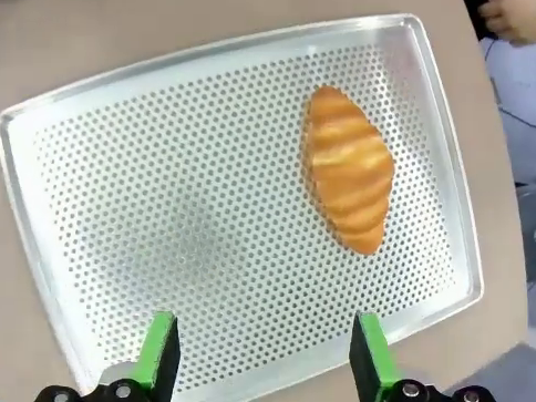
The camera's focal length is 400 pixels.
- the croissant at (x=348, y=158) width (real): 7.1 cm
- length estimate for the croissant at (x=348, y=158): 14.0 cm
